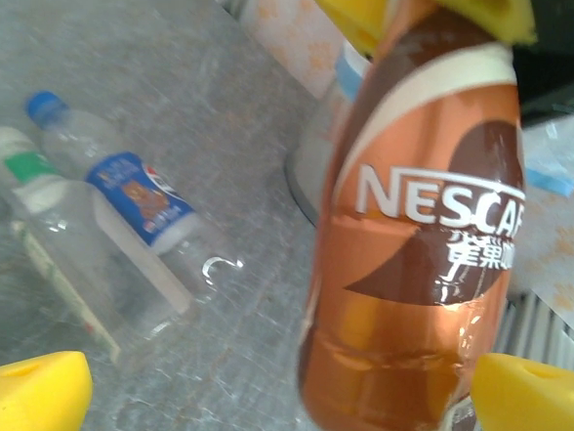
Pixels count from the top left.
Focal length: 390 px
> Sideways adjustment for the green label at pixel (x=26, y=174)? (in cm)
18.1 cm to the left
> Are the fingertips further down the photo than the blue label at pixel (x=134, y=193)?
Yes
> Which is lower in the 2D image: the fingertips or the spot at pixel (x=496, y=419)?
The spot at pixel (x=496, y=419)
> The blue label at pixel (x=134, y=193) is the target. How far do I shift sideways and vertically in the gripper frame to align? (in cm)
11.4 cm to the left and 3.3 cm down
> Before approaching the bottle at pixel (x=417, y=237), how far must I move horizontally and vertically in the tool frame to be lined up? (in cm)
3.3 cm to the right and 2.9 cm up
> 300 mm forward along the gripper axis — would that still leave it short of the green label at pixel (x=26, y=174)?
No
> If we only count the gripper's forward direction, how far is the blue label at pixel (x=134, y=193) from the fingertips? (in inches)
8.2 in
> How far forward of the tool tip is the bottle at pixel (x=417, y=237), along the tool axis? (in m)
0.015 m
